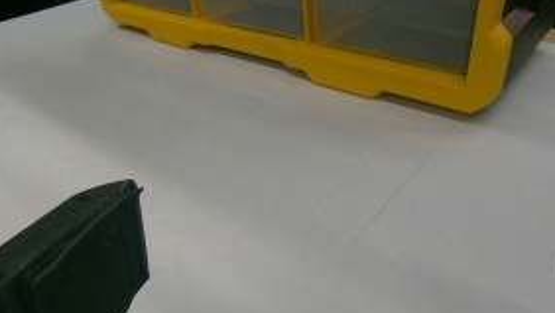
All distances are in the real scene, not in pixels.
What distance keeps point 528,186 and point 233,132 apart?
0.169 metres

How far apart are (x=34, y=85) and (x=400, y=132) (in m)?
0.291

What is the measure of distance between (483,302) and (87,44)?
1.371 feet

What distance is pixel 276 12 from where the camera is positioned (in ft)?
1.056

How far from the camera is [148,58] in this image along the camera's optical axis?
15.39 inches

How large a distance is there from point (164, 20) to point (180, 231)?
0.846 feet

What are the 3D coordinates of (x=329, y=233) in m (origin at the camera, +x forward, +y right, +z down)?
(0.189, 0.024, 0.034)

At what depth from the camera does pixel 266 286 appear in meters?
0.168

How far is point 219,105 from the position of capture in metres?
0.303

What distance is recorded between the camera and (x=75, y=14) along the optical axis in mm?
526

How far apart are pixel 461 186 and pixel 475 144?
0.134ft

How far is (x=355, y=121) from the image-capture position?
26.8cm

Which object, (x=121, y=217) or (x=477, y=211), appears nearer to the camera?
(x=121, y=217)

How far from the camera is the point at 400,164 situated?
0.226 meters

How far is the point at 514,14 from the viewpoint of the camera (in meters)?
0.235

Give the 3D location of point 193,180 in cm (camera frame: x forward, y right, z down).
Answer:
(23.3, -4.4, 1.3)

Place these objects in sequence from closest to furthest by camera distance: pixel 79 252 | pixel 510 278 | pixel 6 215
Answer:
pixel 79 252, pixel 510 278, pixel 6 215

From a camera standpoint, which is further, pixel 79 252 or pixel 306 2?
pixel 306 2

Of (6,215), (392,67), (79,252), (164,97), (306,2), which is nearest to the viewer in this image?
(79,252)

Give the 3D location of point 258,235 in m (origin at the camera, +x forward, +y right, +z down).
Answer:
(0.193, -0.008, 0.036)

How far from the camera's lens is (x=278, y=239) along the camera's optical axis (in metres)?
0.190

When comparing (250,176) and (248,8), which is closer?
(250,176)

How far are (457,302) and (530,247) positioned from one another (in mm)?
45
